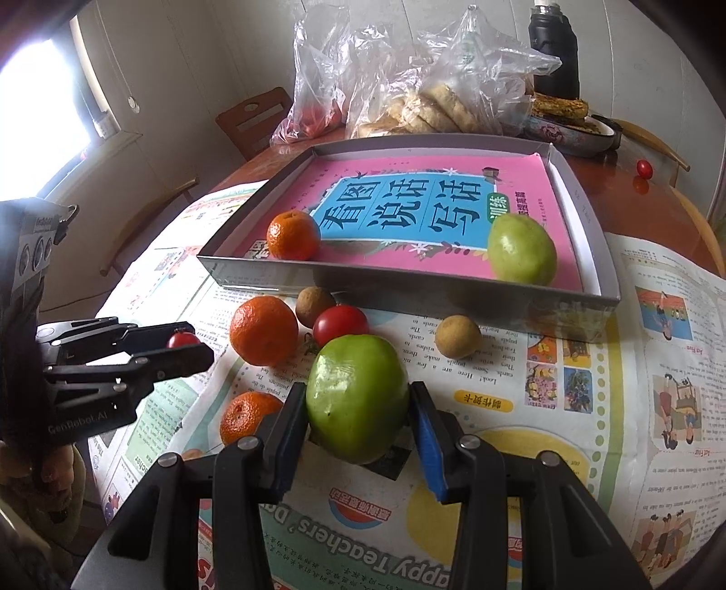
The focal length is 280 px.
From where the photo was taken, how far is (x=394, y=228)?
0.681 ft

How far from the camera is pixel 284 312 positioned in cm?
15.3

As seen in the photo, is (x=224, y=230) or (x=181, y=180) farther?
(x=181, y=180)

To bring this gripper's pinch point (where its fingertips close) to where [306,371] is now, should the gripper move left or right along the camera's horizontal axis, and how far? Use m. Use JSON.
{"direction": "left", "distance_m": 0.033}

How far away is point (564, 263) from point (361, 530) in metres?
0.198

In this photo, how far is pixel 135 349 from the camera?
0.143 meters

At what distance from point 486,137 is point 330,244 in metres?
0.215

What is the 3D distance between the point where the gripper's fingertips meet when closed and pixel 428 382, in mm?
37

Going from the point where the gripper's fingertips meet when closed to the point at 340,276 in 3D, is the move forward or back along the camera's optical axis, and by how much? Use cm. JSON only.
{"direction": "forward", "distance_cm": 3.1}

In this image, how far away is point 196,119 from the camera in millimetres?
824

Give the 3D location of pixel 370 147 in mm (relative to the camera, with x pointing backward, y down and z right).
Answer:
(-299, -210, 13)

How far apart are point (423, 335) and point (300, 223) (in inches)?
4.57

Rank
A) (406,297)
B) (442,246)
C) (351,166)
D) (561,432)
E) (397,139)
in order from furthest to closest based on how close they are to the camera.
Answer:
(351,166)
(397,139)
(442,246)
(406,297)
(561,432)

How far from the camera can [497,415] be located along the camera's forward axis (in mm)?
119

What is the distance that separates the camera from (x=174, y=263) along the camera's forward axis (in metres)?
0.305

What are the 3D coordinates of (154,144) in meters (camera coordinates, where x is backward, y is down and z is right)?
(-0.703, -0.679, -0.808)

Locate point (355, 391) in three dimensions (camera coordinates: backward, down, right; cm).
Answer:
(-9.5, 2.6, -0.2)

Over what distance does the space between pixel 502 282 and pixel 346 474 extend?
11.8 centimetres

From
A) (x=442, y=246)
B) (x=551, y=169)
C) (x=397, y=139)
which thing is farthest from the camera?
(x=397, y=139)

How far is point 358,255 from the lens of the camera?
199mm

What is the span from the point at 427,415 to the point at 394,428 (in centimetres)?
1.5

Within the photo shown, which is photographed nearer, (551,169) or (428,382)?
(428,382)

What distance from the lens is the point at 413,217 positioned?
21.1 centimetres

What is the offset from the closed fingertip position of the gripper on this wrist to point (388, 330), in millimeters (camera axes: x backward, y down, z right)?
(-37, -29, 16)

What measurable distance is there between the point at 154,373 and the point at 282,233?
125 millimetres

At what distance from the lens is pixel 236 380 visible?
169 mm

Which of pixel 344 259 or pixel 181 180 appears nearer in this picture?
pixel 344 259
